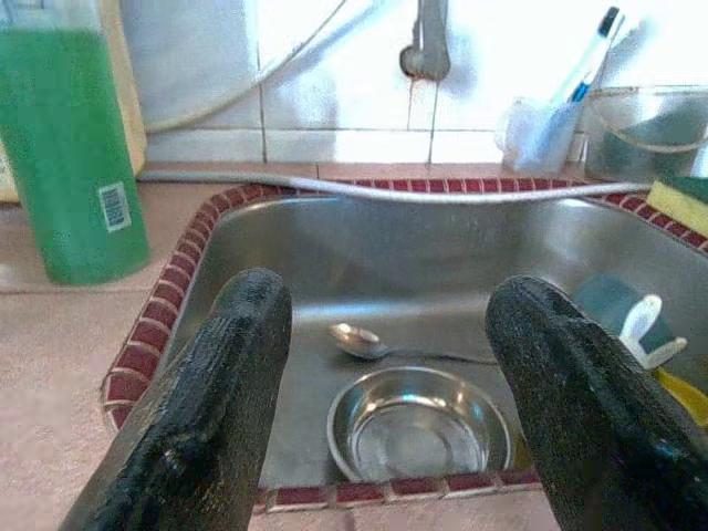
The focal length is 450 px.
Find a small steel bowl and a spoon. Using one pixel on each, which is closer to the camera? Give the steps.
Small steel bowl: at (417, 426), depth: about 39.5 cm
Spoon: at (365, 344), depth: about 46.5 cm
Comparison: 39.5 < 46.5
Answer: small steel bowl
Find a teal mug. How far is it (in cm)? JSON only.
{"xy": [620, 314], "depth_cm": 32.0}
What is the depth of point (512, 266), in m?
0.499
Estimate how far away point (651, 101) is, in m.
0.418
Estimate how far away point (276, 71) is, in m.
0.454
